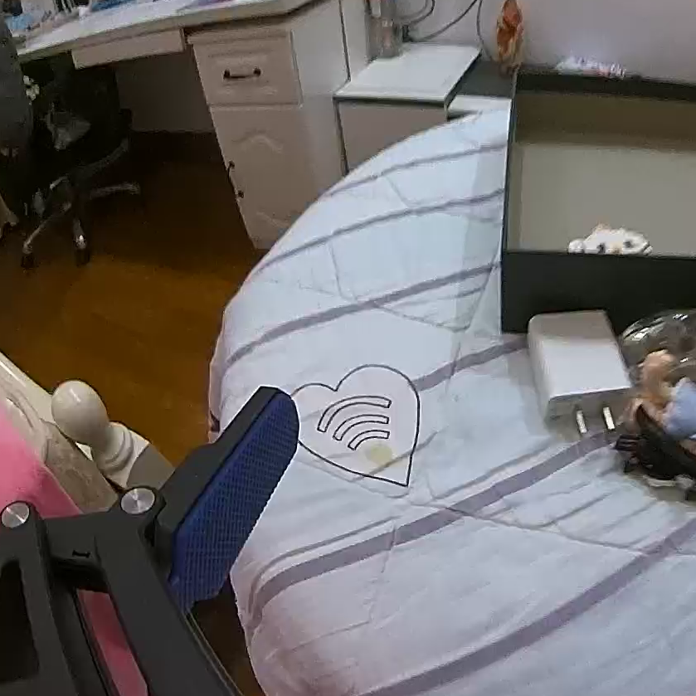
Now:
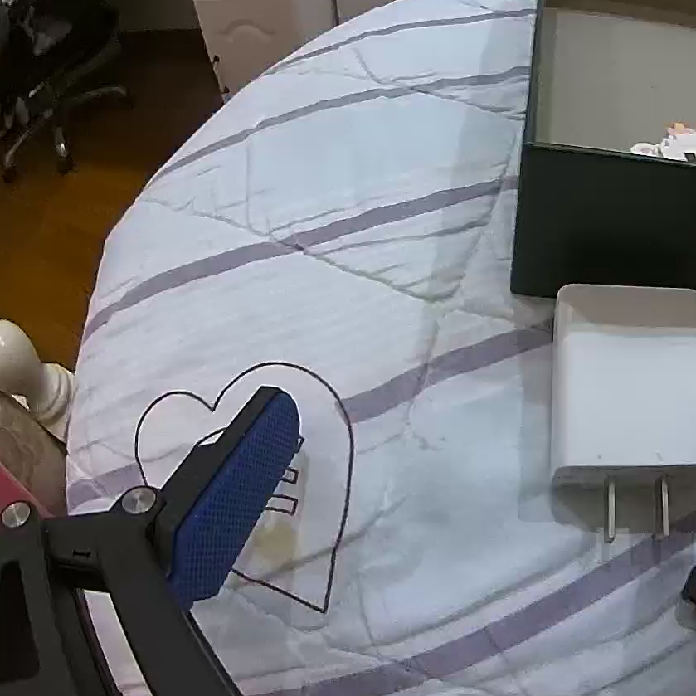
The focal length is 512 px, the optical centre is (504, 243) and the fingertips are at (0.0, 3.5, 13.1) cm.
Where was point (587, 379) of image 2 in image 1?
[553, 359]
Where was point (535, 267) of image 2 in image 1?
[513, 309]
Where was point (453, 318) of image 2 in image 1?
[468, 339]
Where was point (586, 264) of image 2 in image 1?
[546, 305]
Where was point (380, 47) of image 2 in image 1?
[406, 178]
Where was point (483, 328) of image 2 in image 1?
[485, 343]
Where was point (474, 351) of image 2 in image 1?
[481, 354]
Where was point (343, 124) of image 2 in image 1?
[390, 232]
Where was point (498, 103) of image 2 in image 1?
[487, 215]
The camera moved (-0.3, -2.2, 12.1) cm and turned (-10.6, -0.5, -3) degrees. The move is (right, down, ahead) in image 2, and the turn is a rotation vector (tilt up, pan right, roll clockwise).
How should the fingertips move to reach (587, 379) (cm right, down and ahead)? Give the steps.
Match in image 1: (553, 359)
Lens distortion: small
With the camera's turn undone = (553, 359) rotated by (10.6, 0.5, 3) degrees = (553, 265)
Shift in y = 265 − 379 = -114 px
Pixels from centre = 265 − 243 = 22 px
Depth = (focal length × move down − pixels from centre × move ahead) / shift = (512 × (-2.2) − 22 × 12.1) / (-114) = (-1126.4 − 266.2) / (-114) = -1392.6 / (-114) = 12.2 cm
Right of the camera ≈ 2.1 cm
Down from the camera ≈ 3.4 cm
From the fingertips = (right, down, depth) − fingertips = (2.1, 3.4, 12.2) − (0.0, 3.5, 13.1) = (2.1, -0.1, -0.9) cm
Between the fingers? maybe
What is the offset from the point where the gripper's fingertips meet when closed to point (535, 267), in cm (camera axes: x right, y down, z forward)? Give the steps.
Match in image 1: (513, 309)
Lens distortion: small
With the camera's turn undone = (513, 309) rotated by (10.6, 0.5, 3) degrees = (516, 214)
Shift in y = 214 − 267 = -53 px
Pixels from centre = 214 − 243 = -29 px
Depth = (focal length × move down − pixels from centre × move ahead) / shift = (512 × (-2.2) − (-29) × 12.1) / (-53) = (-1126.4 − (-350.9)) / (-53) = -775.5 / (-53) = 14.6 cm
Right of the camera = (x − centre x) × depth / focal length = (535 − 504) × 14.6 / 512 = 0.9 cm
Down from the camera = (y − centre y) × depth / focal length = (267 − 243) × 14.6 / 512 = 0.7 cm
From the fingertips = (right, down, depth) − fingertips = (0.9, 0.7, 14.6) − (0.0, 3.5, 13.1) = (0.9, -2.8, 1.5) cm
Between the fingers? no
